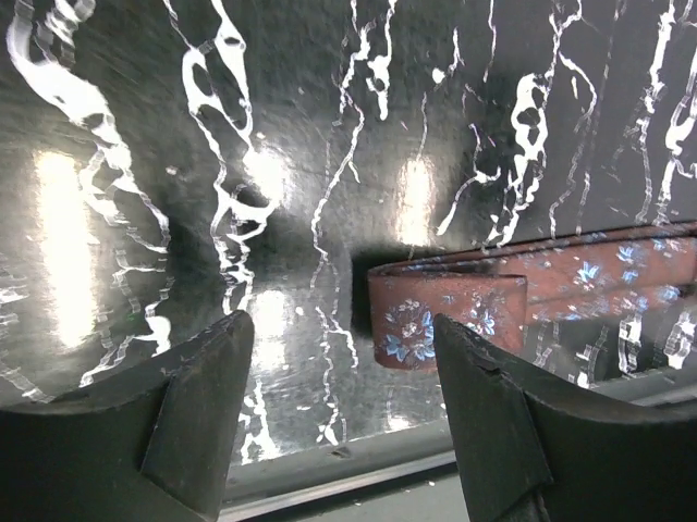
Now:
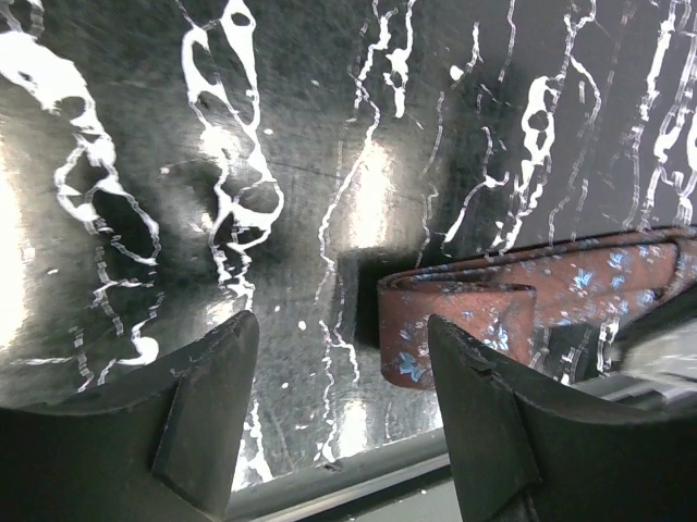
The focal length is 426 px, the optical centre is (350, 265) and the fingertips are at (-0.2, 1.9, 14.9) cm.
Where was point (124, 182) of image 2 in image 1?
[139, 182]
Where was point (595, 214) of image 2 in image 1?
[601, 208]
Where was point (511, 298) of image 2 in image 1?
[495, 284]
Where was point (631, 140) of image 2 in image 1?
[636, 133]
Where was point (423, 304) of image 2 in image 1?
[405, 288]
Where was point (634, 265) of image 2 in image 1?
[648, 259]
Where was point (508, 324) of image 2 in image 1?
[494, 310]
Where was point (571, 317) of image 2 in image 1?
[580, 311]
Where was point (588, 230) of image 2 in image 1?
[595, 224]
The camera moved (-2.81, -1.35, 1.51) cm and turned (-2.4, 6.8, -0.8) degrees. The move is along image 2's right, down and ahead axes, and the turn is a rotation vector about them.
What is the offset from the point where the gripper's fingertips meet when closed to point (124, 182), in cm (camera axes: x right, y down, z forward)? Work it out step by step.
Same point in image 1: (139, 182)
Lens distortion: small
Without the rotation = (139, 182) rotated by (2.4, -6.8, 0.8) degrees = (71, 153)
Shift in x = 71 - 124 = -53 px
Pixels from centre = 71 - 350 = -279 px
Depth = (focal length * move right - pixels from centre * move ahead) / shift = (426 * (-2.81) - (-279) * 1.51) / (-53) = (-1197.06 - (-421.29)) / (-53) = -775.77 / (-53) = 14.6 cm
Right of the camera = (x - centre x) * depth / focal length = (124 - 350) * 14.6 / 426 = -7.7 cm
Down from the camera = (y - centre y) * depth / focal length = (182 - 265) * 14.6 / 426 = -2.8 cm
Offset = (right, down, depth) - fingertips = (-7.7, -2.8, 14.6) - (-0.2, 1.9, 14.9) = (-7.5, -4.7, -0.3) cm
Would closing now pinch that exact spot? no
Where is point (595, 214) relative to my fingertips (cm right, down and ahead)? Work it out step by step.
Same point in image 1: (601, 208)
Lens distortion: small
Without the rotation = (601, 208) rotated by (2.4, -6.8, 0.8) degrees = (539, 197)
Shift in x = 539 - 595 = -56 px
Pixels from centre = 539 - 350 = 189 px
Depth = (focal length * move right - pixels from centre * move ahead) / shift = (426 * (-2.81) - 189 * 1.51) / (-56) = (-1197.06 - 285.39) / (-56) = -1482.45 / (-56) = 26.5 cm
Right of the camera ~ 15.5 cm
Down from the camera ~ -3.2 cm
Offset = (right, down, depth) - fingertips = (15.5, -3.2, 26.5) - (-0.2, 1.9, 14.9) = (15.7, -5.1, 11.6) cm
Would closing now pinch that exact spot? no
